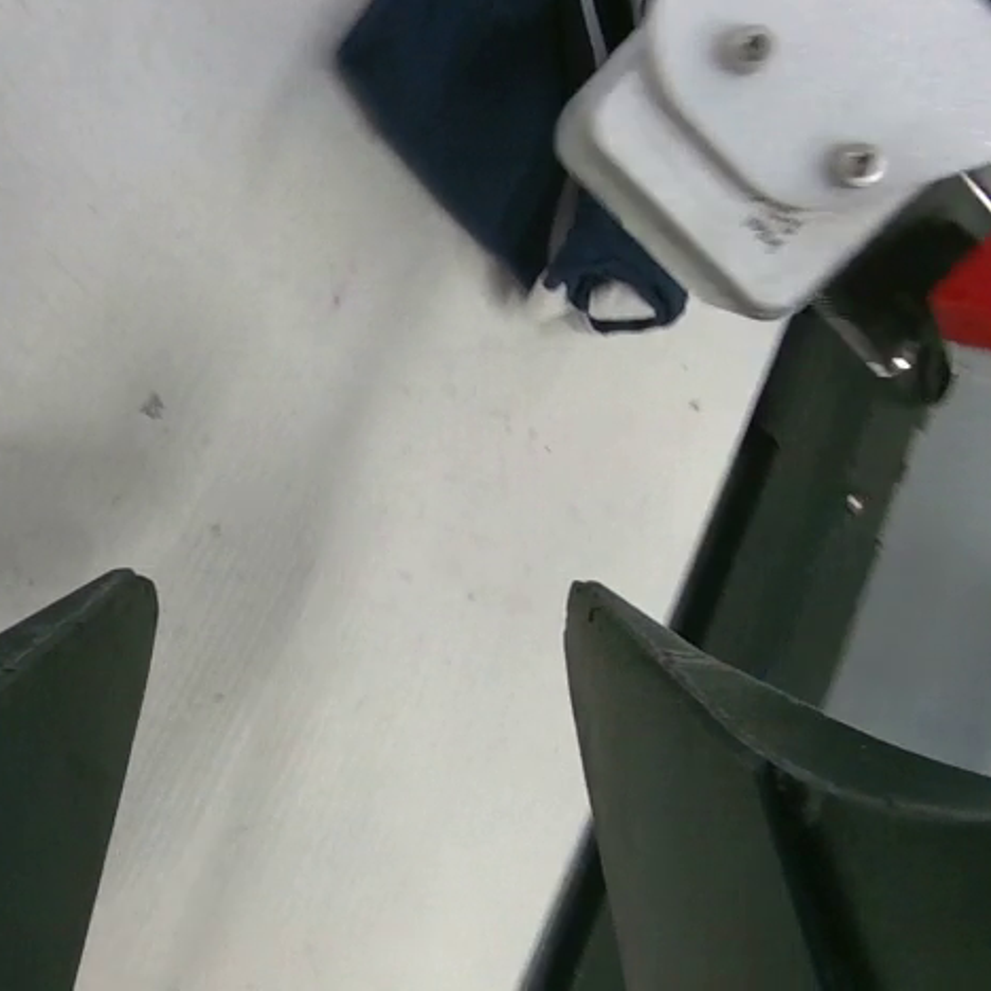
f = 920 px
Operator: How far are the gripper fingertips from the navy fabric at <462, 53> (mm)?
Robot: 147 mm
